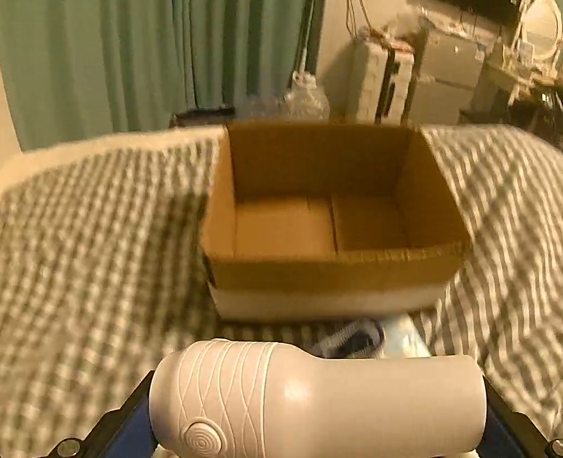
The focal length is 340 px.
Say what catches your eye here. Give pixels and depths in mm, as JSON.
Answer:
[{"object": "white bottle", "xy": [312, 412], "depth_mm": 81}, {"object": "checked bed", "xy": [50, 287], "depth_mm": 314}, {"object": "open box", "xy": [335, 208], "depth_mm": 431}]

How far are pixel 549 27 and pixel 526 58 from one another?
0.40 m

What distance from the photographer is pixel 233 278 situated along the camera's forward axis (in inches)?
10.34

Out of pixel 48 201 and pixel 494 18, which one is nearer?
pixel 48 201

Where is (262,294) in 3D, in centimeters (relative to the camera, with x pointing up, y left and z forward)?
(-5.3, 1.6, 27.9)

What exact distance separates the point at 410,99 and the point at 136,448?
2.12 metres

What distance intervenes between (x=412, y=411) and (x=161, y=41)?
2.24m

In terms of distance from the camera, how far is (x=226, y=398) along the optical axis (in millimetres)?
81

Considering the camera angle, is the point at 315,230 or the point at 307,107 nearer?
the point at 315,230

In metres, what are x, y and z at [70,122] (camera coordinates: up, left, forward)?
(0.395, 0.738, 1.006)

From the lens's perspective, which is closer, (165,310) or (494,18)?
(165,310)

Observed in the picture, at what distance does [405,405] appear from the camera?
0.08m

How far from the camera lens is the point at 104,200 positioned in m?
0.42

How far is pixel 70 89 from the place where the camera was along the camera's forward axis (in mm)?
950

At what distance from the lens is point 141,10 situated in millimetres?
1344

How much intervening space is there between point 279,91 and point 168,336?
7.412ft

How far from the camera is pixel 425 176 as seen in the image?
1.142 feet

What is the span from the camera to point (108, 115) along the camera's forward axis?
1265 mm
